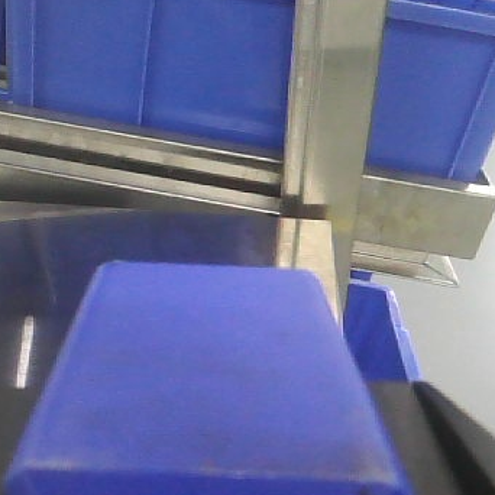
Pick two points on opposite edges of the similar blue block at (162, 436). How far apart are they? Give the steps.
True span: about 4.0 cm
Opposite edges: (23, 436), (385, 436)
Apparent span = 385 - 23 = 362 px
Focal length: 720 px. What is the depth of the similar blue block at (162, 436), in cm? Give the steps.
Depth = focal length * true span / apparent span = 720 * 4.0 / 362 = 8.0 cm
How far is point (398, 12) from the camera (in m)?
0.591
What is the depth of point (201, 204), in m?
0.630
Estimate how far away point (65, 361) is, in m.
0.096
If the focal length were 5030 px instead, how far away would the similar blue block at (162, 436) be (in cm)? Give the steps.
Depth = focal length * true span / apparent span = 5030 * 4.0 / 362 = 55.6 cm
